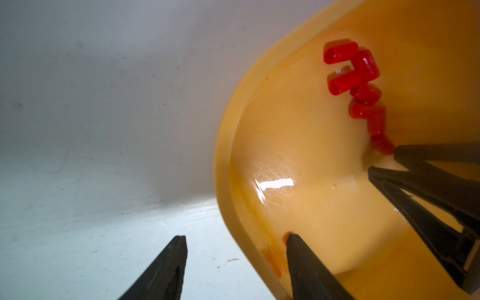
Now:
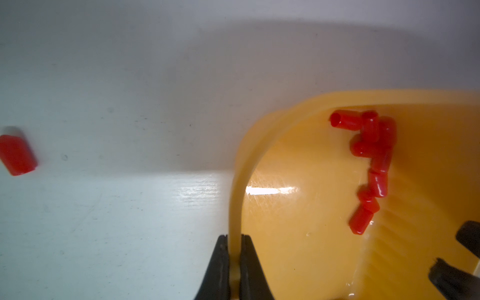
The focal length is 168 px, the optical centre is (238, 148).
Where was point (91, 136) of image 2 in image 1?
[55, 79]
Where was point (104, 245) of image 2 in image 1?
[73, 224]
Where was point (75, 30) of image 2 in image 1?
out of view
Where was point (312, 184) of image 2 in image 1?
[312, 140]
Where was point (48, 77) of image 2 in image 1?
out of view
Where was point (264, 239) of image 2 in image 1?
[265, 208]
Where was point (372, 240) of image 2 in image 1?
[374, 203]
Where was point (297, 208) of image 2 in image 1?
[298, 169]
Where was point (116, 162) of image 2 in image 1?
[88, 113]
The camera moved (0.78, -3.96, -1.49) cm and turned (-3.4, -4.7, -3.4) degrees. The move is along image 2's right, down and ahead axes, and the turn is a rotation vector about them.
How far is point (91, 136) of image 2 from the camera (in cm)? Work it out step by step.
In image 1: (55, 79)
Lens distortion: small
Without the rotation = (55, 79) rotated by (3.4, 4.7, 3.4) degrees = (83, 63)
Shift in y = 63 - 136 = -73 px
Pixels from centre = 63 - 148 = -85 px
Depth = (focal length * move down - pixels from centre * move ahead) / shift = (168 * (-3.96) - (-85) * (-1.49)) / (-73) = (-665.28 - 126.65) / (-73) = -791.93 / (-73) = 10.8 cm
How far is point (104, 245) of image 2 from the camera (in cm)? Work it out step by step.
In image 1: (73, 224)
Lens distortion: small, but non-square pixels can throw off triangulation
Depth by eye ≈ 13.5 cm
